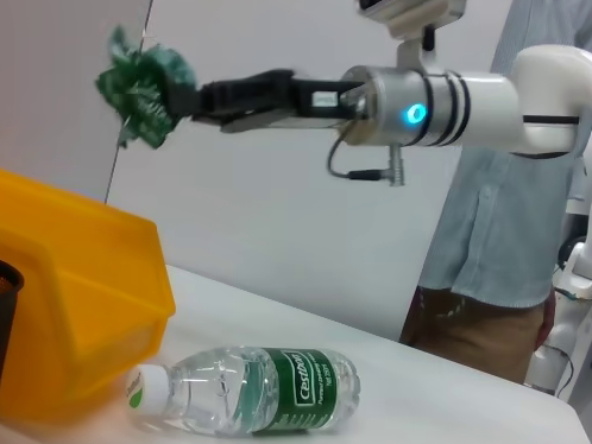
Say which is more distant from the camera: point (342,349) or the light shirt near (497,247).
It's the light shirt near (497,247).
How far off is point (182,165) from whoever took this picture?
Maybe 89.4 centimeters.
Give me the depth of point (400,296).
Around 88.6 centimeters.
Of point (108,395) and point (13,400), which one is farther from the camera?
Point (108,395) lies farther out.
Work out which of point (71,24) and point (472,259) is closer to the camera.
Point (71,24) is the nearer one.
